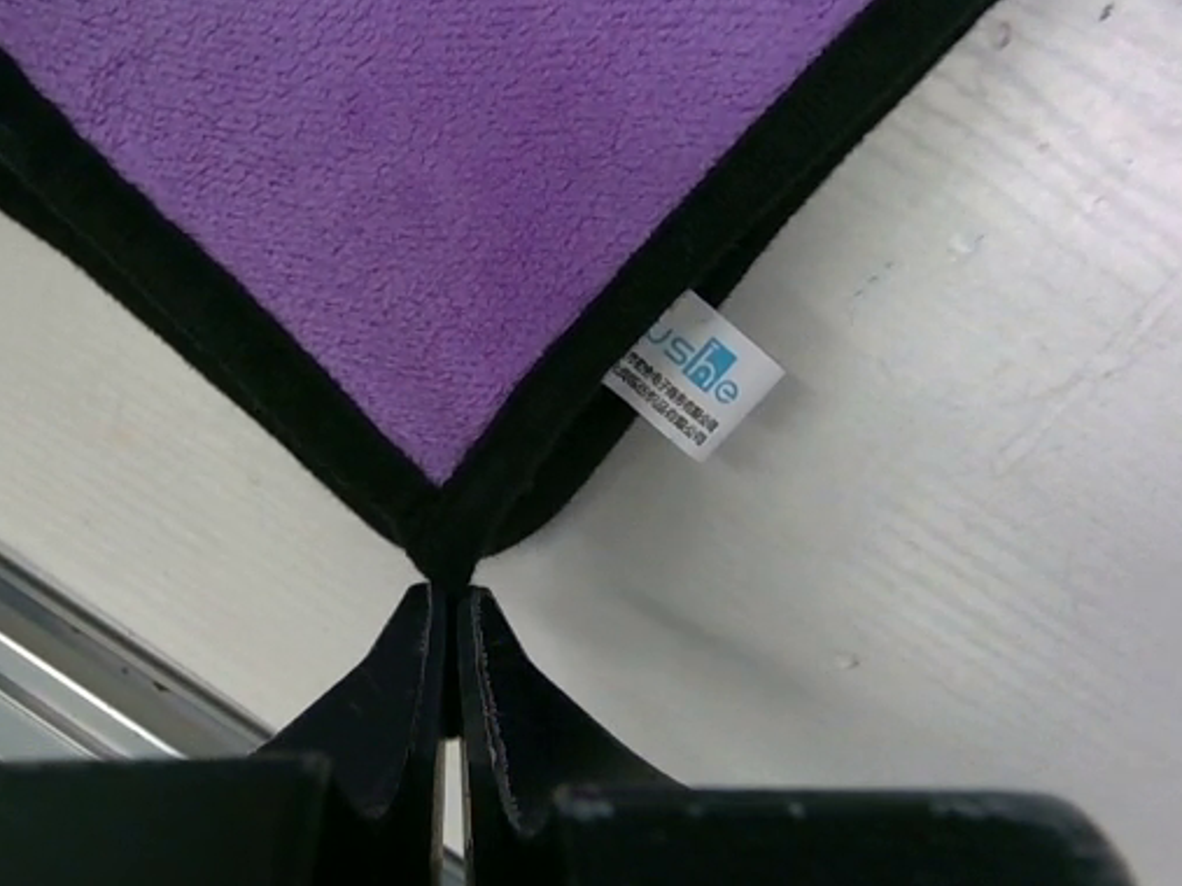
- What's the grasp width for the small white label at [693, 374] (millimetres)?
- About 22 millimetres
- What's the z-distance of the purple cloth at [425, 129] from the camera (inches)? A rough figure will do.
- About 6 inches
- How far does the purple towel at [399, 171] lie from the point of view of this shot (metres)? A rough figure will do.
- About 0.15 metres
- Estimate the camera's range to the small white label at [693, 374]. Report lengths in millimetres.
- About 153 millimetres
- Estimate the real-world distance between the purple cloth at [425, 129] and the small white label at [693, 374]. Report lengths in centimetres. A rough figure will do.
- About 6 centimetres
